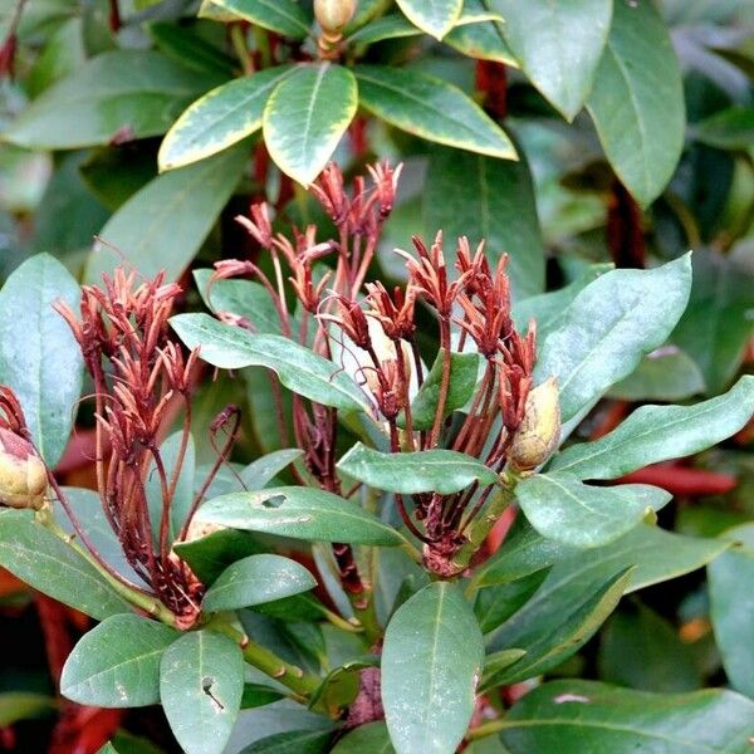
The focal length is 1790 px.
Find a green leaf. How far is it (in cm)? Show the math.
Position in the image: (300, 517)
Endpoints: (205, 504), (401, 537)
Apparent span = √((401 - 205)² + (537 - 504)²) = 199 px
Real span ≈ 5.4 cm
Depth = focal length × real span / apparent span = 1790 × 5.4 / 199 = 48.6 cm
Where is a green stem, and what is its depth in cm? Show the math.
Position in the image: (109, 578)
Endpoints: (38, 515), (175, 627)
Apparent span = √((175 - 38)² + (627 - 515)²) = 177 px
Real span ≈ 5.1 cm
Depth = focal length × real span / apparent span = 1790 × 5.1 / 177 = 51.6 cm
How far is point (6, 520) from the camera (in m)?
0.50
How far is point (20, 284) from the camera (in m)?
0.57
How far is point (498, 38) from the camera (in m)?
0.64
